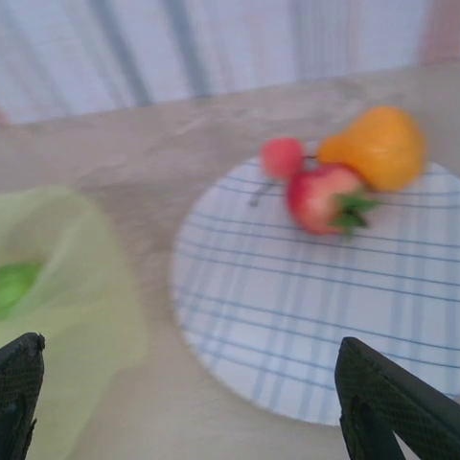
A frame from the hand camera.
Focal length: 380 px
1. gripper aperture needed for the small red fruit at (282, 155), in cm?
approx. 3.8 cm
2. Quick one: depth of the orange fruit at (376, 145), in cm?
approx. 28.1 cm
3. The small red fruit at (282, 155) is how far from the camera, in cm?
approx. 33.5 cm
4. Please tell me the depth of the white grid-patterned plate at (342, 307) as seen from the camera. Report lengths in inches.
approx. 11.0 in
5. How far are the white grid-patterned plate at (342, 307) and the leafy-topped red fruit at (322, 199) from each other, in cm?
approx. 8.1 cm
